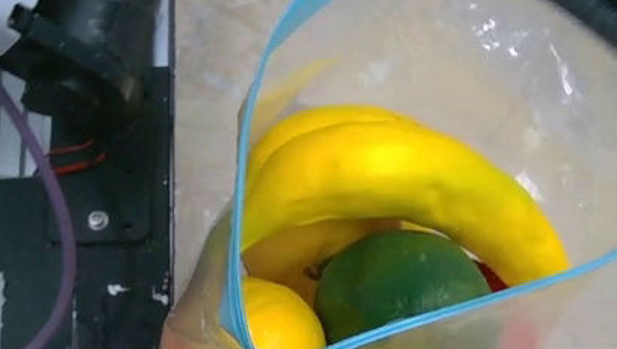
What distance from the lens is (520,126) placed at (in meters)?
0.483

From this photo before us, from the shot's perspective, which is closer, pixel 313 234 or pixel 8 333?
pixel 313 234

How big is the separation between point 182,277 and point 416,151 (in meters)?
0.253

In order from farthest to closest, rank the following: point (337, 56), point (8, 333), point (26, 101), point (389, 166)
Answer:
point (337, 56) → point (8, 333) → point (26, 101) → point (389, 166)

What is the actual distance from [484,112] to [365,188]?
0.286 meters

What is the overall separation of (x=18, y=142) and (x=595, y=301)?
1.346ft

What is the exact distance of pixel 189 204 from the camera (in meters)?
0.454

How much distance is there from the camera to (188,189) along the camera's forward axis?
45.7cm

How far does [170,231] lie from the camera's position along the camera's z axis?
0.447m

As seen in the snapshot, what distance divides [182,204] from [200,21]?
0.465 ft

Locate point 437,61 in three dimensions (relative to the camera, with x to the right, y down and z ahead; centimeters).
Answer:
(9.5, -8.2, 49.7)

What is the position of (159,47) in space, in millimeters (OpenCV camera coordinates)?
(-110, -92, 489)

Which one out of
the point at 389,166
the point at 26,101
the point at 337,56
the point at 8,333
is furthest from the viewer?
the point at 337,56

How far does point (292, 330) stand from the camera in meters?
0.215

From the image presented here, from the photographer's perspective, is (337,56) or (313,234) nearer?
(313,234)

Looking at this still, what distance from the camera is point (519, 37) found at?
0.506m

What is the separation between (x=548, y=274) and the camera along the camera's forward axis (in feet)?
0.840

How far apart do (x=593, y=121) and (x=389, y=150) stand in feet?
1.041

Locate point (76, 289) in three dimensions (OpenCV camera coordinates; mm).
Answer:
(-154, 76, 425)

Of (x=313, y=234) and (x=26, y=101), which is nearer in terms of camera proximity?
(x=313, y=234)

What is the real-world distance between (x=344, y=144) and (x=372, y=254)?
4.0 cm

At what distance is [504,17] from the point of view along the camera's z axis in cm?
51.1

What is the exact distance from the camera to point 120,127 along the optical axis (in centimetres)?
43.7
